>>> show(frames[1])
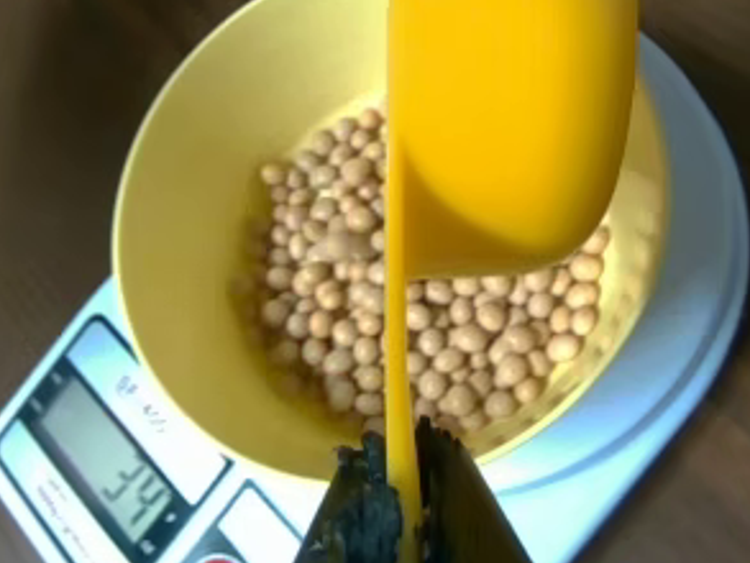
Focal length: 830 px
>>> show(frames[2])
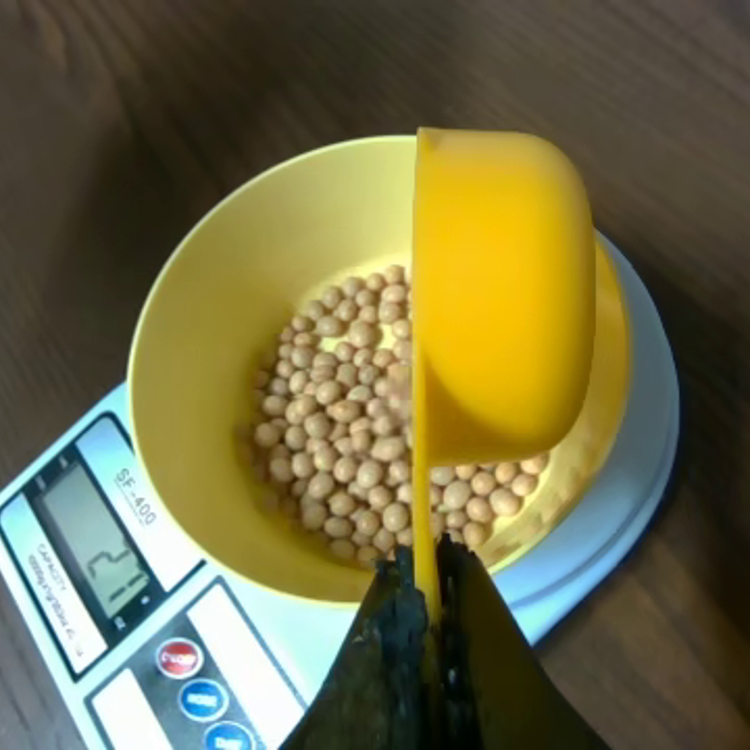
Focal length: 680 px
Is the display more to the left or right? left
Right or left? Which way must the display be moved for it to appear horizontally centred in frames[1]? right
